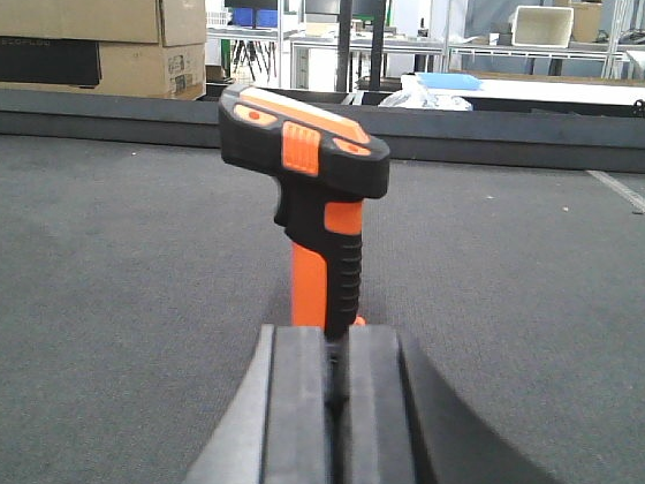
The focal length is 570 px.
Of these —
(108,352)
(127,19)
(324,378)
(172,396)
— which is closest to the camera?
(324,378)

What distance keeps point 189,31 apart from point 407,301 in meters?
0.818

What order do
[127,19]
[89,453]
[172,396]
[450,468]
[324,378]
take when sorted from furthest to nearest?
[127,19]
[172,396]
[89,453]
[324,378]
[450,468]

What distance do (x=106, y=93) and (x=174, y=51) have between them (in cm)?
14.0

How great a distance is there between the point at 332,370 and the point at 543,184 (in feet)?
2.629

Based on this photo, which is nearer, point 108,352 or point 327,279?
point 327,279

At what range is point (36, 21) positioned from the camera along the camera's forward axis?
94.3 cm

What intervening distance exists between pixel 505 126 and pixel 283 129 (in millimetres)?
675

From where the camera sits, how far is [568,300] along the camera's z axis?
0.502 m

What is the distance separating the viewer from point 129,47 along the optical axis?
0.959 m

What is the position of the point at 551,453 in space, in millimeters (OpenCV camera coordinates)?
(130, 120, 331)

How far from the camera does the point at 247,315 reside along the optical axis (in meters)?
0.465

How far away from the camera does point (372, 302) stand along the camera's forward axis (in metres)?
0.491

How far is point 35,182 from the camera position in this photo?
30.05 inches

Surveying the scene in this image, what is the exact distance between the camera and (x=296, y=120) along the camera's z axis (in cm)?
32.2

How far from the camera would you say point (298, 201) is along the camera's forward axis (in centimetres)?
34.1

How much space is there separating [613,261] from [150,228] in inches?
19.22

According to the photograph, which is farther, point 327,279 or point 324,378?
point 327,279

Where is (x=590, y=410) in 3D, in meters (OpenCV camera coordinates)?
(0.169, 0.107, 0.366)

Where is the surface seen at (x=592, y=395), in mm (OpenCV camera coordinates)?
(178, 101, 381)

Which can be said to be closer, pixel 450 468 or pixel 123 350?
pixel 450 468

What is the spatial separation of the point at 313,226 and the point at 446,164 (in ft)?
2.018

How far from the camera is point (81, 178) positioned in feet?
2.596
